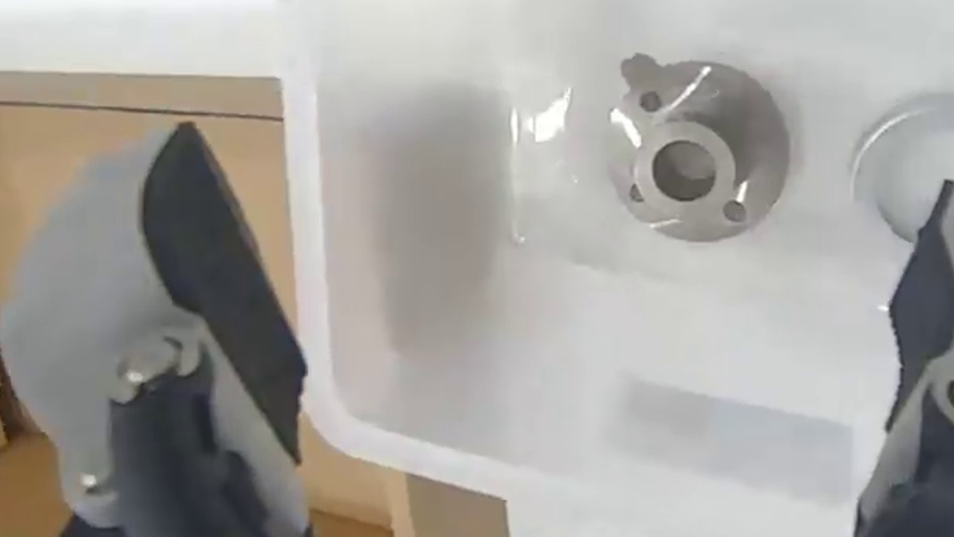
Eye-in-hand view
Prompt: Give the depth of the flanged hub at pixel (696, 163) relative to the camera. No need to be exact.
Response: about 0.22m

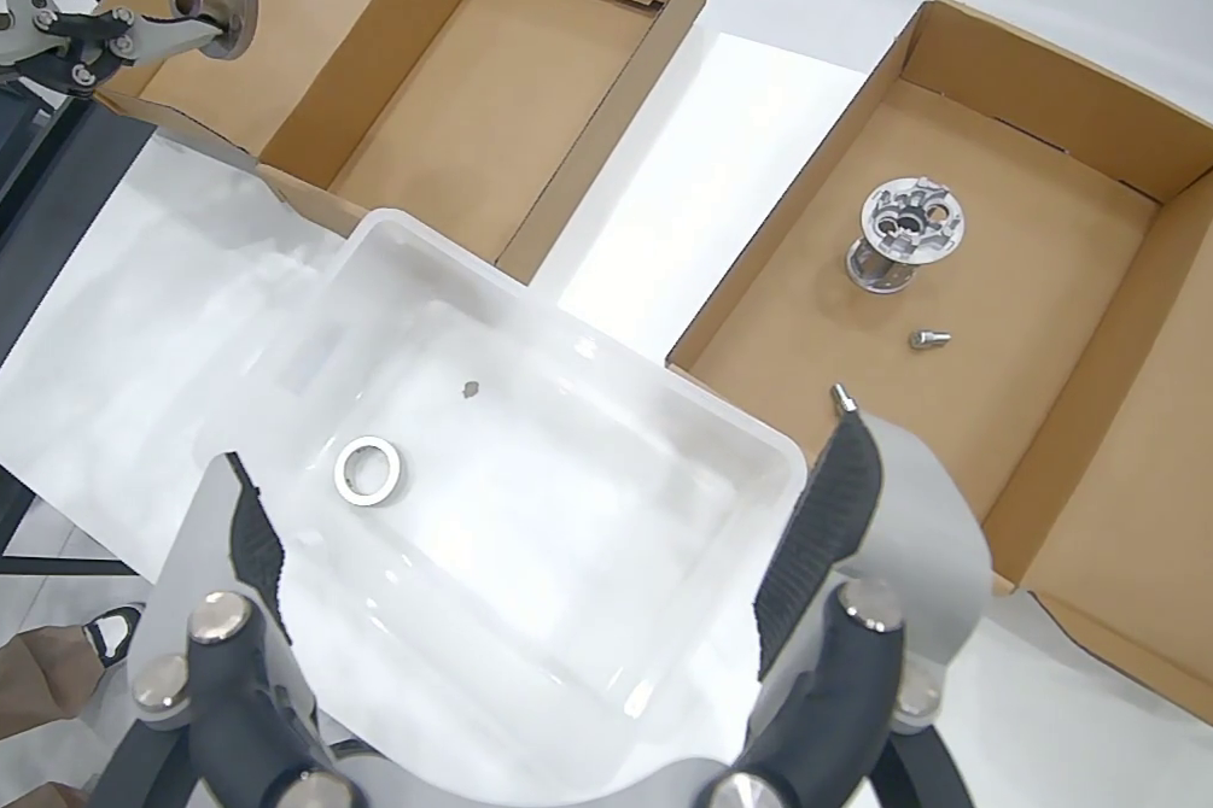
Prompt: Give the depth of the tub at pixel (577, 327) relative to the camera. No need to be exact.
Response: about 0.33m

